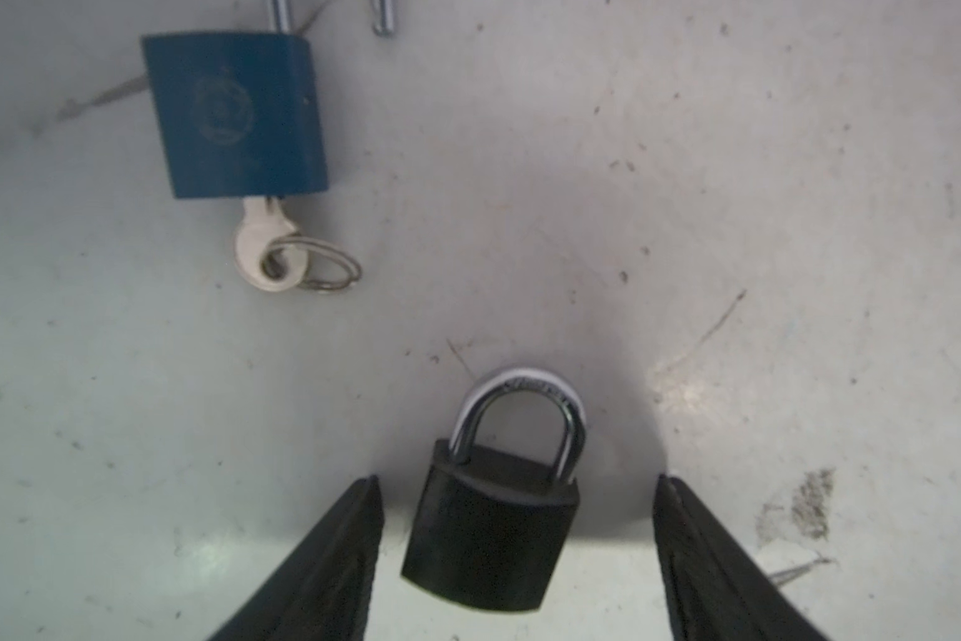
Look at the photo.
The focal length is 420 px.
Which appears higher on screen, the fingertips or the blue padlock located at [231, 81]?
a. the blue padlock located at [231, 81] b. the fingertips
a

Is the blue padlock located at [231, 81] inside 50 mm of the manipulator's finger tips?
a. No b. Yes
a

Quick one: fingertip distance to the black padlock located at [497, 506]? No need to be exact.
12 mm

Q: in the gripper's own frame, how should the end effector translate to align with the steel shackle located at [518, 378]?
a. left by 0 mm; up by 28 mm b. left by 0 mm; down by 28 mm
a

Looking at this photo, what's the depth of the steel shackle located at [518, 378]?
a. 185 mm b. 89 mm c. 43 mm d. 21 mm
b

